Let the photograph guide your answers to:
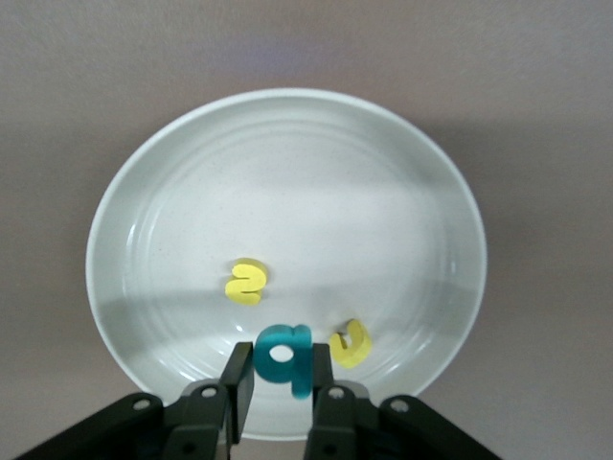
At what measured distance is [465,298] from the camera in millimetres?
201

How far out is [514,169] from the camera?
0.200 metres

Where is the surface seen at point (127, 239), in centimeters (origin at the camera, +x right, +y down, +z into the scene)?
(-8.9, 0.4, 18.2)

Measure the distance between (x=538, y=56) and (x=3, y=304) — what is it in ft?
1.027

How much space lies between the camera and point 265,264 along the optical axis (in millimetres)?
203

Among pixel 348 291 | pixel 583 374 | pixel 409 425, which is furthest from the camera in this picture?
pixel 583 374

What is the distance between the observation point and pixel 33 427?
241 millimetres

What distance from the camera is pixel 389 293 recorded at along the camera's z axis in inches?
8.48

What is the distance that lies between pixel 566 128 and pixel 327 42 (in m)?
0.134

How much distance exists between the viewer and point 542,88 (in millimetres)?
186

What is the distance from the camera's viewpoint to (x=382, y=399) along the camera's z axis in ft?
0.736

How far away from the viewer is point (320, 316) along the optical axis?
0.218 m

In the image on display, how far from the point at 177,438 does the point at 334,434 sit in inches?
1.54

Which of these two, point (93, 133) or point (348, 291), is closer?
point (93, 133)

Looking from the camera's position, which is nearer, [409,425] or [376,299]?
[409,425]

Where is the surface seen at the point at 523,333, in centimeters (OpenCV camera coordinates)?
(14.1, 6.7, 24.1)

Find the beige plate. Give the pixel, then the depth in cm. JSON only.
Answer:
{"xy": [287, 154], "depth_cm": 18.1}
